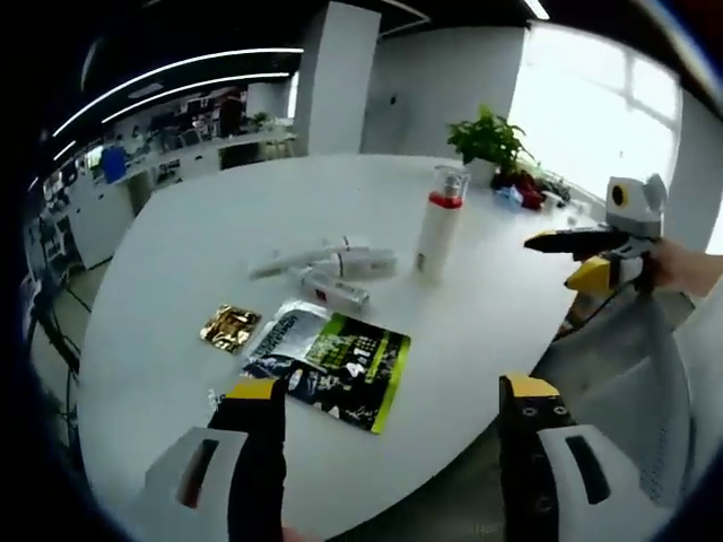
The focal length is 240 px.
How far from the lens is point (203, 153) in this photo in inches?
56.64

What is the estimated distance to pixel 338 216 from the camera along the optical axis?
0.498m

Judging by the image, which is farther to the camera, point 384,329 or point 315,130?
point 315,130

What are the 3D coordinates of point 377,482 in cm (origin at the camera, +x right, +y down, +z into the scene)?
(-0.6, 16.6, 14.2)

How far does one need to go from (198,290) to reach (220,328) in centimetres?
9.4

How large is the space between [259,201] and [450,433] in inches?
24.33

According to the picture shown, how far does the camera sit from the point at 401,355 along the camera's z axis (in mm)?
249

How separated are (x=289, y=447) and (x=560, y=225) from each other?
1101 mm

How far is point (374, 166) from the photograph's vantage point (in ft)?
3.117

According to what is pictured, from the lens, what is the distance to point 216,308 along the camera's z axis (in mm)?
254

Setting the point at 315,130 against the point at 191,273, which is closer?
the point at 191,273

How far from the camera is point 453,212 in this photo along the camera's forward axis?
290 millimetres

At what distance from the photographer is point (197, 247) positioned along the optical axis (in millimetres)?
347

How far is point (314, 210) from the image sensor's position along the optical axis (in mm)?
512

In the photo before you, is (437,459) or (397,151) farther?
(397,151)

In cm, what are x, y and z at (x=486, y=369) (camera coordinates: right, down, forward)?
(11.6, 10.5, 24.5)

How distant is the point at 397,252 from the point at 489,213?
423 millimetres
